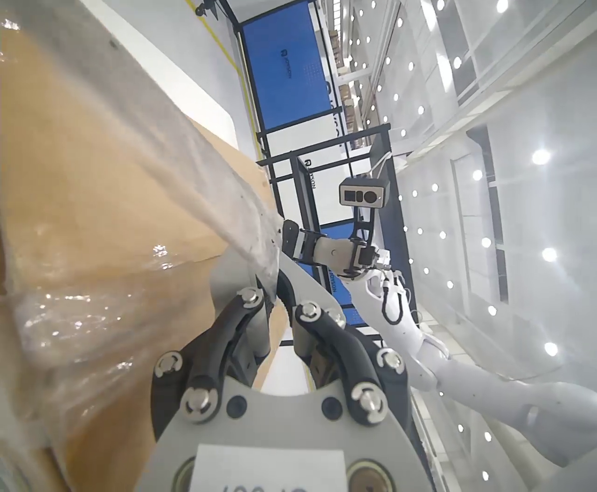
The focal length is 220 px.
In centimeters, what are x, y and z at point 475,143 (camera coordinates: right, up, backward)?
(351.4, 196.8, -390.1)

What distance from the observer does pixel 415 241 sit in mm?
5645

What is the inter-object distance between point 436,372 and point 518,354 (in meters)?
5.530

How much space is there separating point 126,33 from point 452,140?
568.4 centimetres

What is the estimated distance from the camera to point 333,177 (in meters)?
2.949

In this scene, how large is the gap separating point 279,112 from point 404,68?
337.4 centimetres

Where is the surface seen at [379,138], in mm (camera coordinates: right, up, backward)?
(338, 401, -784)

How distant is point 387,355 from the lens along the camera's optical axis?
2.79 inches

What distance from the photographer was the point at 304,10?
2615 millimetres

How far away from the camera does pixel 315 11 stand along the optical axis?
2613mm

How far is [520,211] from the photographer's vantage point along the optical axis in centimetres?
349.7

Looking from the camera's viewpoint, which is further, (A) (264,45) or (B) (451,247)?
(B) (451,247)

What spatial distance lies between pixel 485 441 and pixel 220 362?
6.156 meters

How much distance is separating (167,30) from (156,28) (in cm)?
15.5

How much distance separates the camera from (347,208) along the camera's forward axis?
9.781 ft

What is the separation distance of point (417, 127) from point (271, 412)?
233.23 inches

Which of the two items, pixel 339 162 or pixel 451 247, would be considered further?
pixel 451 247

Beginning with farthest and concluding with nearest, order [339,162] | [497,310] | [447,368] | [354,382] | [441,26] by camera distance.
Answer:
[497,310] → [441,26] → [339,162] → [447,368] → [354,382]

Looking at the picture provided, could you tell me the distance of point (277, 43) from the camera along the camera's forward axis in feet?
9.000

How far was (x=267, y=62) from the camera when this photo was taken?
2806 millimetres

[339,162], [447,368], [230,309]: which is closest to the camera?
[230,309]

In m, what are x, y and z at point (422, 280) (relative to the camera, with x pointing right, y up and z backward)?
(3.551, -0.777, -5.670)

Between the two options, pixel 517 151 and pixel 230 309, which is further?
pixel 517 151
